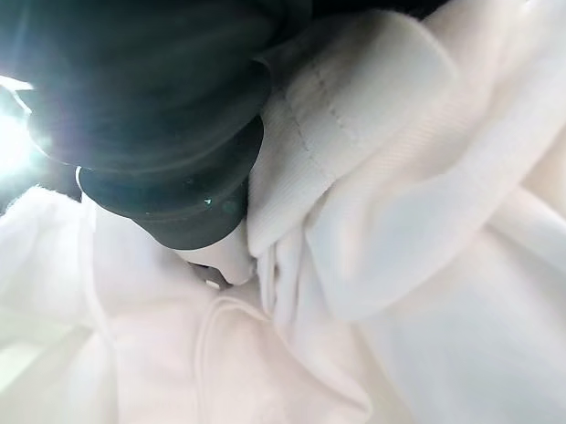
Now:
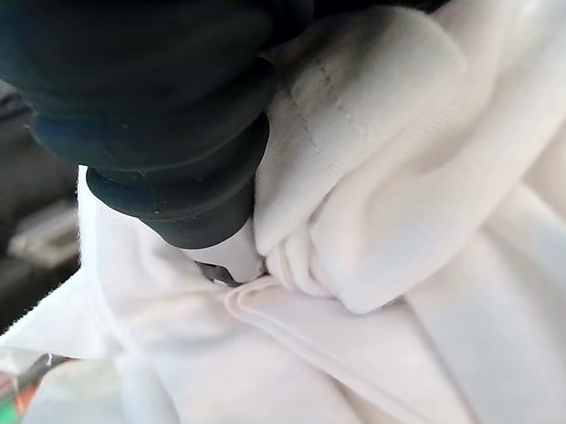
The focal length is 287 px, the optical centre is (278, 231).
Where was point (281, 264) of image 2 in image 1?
moved
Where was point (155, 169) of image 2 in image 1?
on the gripper
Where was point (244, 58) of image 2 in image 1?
on the gripper
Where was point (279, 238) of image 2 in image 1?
moved
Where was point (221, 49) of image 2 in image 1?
on the gripper
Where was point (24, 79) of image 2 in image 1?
on the gripper
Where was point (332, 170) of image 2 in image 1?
moved
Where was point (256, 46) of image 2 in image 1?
on the gripper
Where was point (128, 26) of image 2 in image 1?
on the gripper
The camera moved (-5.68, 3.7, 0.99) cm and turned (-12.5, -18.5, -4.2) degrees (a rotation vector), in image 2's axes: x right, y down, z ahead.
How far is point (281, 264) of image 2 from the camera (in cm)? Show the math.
Same point in image 1: it moved, so can't triangulate
Depth ≈ 8.4 cm
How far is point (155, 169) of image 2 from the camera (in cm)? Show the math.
Same point in image 1: it moves with the camera, so can't triangulate
Depth ≈ 6.4 cm
